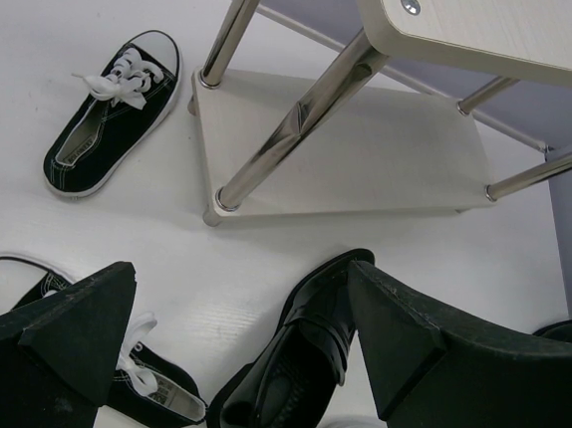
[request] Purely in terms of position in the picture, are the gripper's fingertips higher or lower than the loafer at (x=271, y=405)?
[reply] higher
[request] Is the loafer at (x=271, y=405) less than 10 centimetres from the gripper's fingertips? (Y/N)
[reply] N
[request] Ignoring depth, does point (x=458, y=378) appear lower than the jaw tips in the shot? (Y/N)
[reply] Y
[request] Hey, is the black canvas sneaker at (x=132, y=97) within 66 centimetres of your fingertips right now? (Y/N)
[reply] Y
